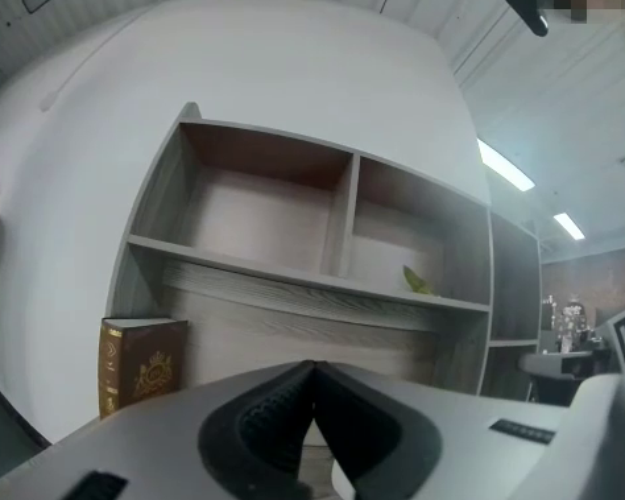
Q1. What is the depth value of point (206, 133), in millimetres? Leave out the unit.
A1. 293

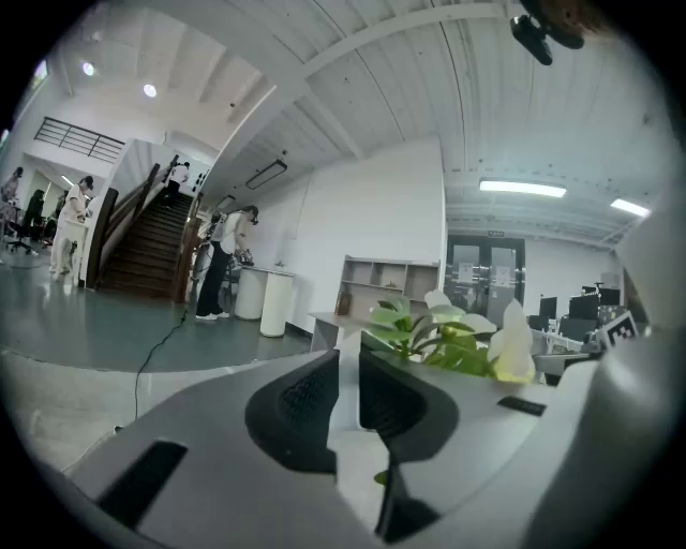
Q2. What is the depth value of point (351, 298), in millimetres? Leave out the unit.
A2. 1626

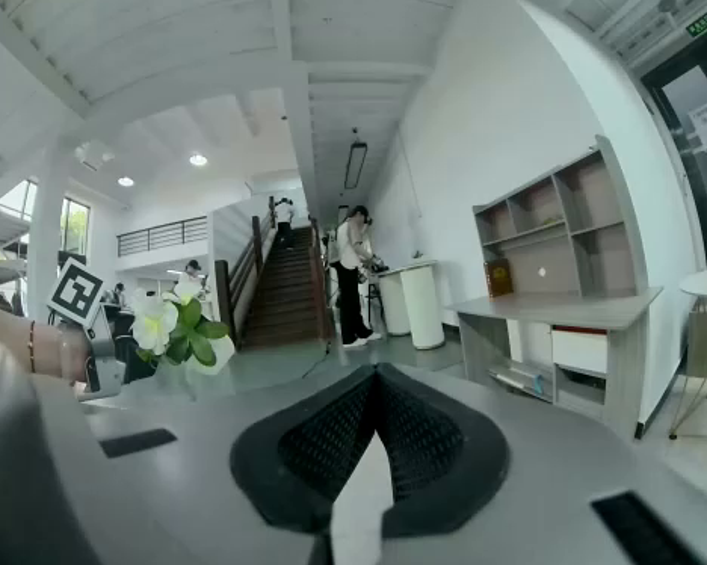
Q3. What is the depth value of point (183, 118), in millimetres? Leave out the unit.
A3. 2305

